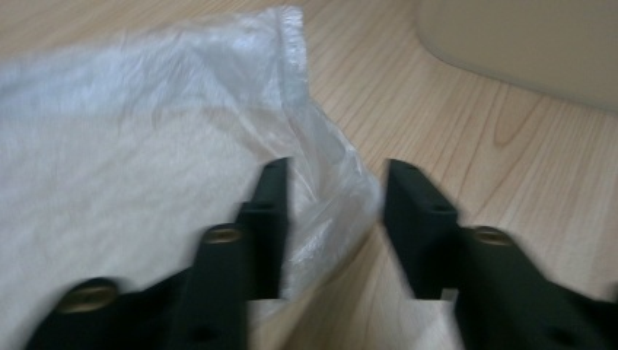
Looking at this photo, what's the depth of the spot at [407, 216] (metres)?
0.082 m
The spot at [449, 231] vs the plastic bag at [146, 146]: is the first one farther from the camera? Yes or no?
No
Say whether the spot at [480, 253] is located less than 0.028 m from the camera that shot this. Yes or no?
No
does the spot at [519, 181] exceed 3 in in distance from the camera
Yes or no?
Yes
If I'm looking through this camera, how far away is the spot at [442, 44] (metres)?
0.162 m
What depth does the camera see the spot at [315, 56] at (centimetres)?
15.5 cm
